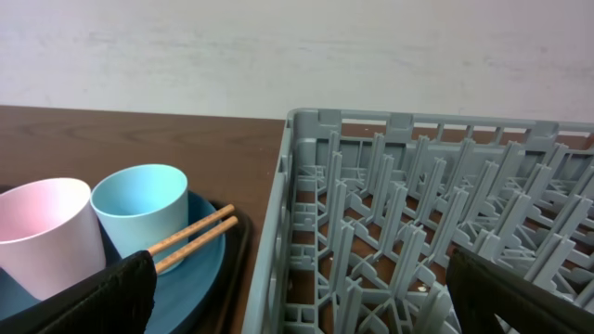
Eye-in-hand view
Is the pink cup left or right of the gripper, and by how much (cm)? A rough figure will do.
Answer:
left: 18
Is the blue plate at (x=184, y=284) left or right of the gripper, and by how much (cm)? A rough figure will do.
Answer:
left: 10
To aim the TCP right at the blue plate, is that up or down in the image?
Answer:
down
